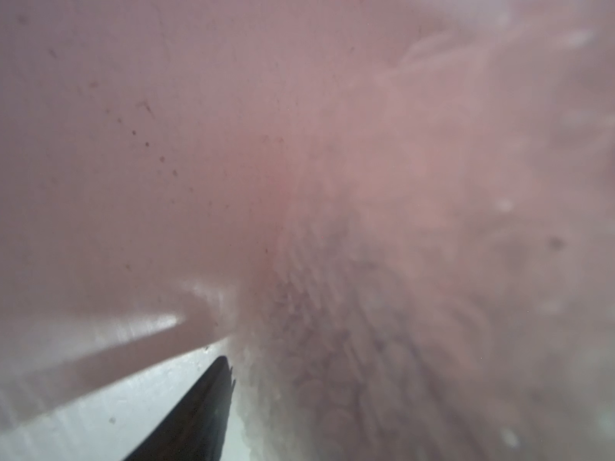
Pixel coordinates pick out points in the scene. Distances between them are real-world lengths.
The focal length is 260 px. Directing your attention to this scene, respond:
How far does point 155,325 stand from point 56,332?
0.03 metres

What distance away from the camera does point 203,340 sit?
0.10m

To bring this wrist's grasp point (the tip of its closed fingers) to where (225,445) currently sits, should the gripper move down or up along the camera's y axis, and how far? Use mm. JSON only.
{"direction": "down", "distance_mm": 43}

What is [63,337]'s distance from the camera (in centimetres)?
7.6

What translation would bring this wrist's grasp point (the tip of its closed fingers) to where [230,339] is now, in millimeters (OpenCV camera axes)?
(-33, -7, 12)

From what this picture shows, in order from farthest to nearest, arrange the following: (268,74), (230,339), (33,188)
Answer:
(230,339) > (268,74) > (33,188)

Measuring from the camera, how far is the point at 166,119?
0.07 m

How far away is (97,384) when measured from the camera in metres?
0.09

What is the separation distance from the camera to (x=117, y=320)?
83 millimetres

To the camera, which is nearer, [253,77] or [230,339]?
[253,77]

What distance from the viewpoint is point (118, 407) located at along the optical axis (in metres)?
0.09

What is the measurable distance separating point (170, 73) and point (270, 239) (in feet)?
0.19

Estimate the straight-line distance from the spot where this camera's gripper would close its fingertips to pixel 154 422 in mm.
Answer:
63

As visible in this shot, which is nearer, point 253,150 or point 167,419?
point 167,419

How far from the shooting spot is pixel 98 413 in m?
0.09

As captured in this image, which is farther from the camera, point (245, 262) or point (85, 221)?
point (245, 262)

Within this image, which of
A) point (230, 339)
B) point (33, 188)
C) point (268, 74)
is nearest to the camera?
point (33, 188)

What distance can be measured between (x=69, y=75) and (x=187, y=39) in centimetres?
2.9

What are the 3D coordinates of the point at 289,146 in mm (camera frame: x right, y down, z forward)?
(-7, -29, 96)

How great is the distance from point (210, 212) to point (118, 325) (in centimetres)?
4.4

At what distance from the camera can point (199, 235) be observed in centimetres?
8.9

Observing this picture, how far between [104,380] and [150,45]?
97mm

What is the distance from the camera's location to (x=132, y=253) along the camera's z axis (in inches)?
3.13

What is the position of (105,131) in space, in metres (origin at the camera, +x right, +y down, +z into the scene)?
(-0.053, -0.024, 0.067)

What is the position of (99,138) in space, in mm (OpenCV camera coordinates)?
(-54, -22, 67)
